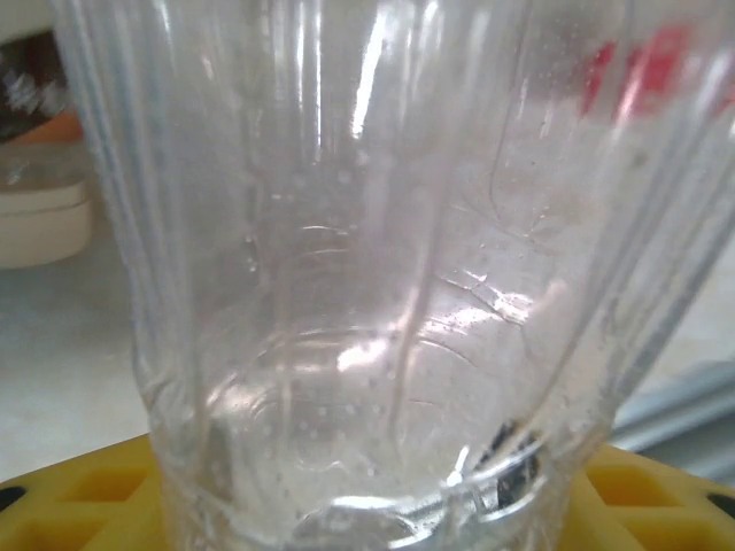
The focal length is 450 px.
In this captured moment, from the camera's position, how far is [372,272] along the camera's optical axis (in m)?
0.150

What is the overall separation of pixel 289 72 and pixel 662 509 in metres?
0.133

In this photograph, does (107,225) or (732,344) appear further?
(732,344)

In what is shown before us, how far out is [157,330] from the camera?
13.6cm

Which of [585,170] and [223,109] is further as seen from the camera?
[585,170]

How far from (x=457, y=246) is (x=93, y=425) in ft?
0.435

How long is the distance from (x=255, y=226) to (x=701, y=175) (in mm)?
164

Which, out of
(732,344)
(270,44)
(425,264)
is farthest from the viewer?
(732,344)

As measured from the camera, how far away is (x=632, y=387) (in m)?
0.183

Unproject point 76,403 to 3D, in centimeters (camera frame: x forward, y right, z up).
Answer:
(14.1, -9.0, -3.9)

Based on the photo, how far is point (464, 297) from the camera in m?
0.158

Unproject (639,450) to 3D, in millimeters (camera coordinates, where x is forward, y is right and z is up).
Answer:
(194, 121, -74)

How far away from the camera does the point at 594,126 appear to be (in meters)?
0.155

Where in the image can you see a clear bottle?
(368, 287)

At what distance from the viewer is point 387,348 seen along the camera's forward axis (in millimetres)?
156

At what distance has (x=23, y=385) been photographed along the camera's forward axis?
137 millimetres

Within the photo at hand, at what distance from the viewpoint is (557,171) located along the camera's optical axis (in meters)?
0.156

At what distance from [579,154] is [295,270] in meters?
0.106
